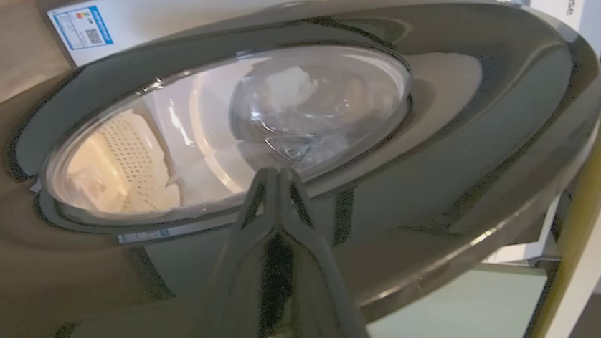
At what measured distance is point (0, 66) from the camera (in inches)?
20.37

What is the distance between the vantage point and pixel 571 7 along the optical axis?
15.96 inches

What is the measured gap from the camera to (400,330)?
93.1 centimetres

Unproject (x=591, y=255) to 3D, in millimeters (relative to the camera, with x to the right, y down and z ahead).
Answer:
(438, 130, 562)

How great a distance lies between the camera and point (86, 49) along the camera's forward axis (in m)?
0.581

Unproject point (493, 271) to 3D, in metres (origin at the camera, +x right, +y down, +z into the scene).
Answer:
(0.361, 0.192, 0.705)

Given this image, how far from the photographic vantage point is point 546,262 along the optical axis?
0.668 metres

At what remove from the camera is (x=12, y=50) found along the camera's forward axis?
53.4 cm

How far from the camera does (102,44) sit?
56.3cm

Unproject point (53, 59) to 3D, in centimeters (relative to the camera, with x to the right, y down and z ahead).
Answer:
(-45.6, -19.9, 60.3)

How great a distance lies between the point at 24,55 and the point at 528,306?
1047 mm

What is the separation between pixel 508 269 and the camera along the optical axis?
27.10 inches

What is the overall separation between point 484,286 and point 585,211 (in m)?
0.250

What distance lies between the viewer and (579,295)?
0.638 meters
